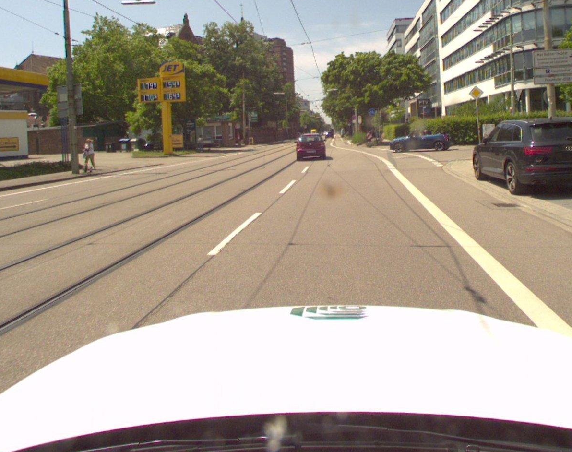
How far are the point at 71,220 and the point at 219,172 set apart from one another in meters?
11.3

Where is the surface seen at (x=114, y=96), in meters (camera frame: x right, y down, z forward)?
(-22.11, -16.65, 60.27)

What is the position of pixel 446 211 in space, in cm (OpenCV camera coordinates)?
(312, -27, 888)

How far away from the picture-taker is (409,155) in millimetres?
25352

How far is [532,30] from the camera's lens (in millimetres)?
37895

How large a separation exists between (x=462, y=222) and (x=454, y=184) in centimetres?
538

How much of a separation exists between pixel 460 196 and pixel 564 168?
2.32m

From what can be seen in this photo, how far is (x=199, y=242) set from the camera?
23.0ft

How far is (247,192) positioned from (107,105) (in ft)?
173

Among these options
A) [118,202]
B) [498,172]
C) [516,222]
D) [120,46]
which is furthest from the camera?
[120,46]

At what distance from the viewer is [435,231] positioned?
23.7 feet

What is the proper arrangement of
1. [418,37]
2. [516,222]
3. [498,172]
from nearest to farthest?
[516,222] → [498,172] → [418,37]

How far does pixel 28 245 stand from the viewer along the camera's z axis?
7.60 metres

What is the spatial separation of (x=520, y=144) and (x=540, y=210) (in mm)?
2005

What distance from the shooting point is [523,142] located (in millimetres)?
9756

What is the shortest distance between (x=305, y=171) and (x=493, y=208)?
1054cm

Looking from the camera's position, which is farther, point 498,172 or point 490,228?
point 498,172

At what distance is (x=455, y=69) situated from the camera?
51856mm

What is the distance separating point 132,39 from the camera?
64022 mm

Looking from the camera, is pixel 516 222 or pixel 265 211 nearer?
pixel 516 222

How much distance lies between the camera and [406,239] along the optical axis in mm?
6720

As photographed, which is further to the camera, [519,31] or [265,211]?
[519,31]

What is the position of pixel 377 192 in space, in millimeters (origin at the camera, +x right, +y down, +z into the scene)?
(2387, -856, 11854)
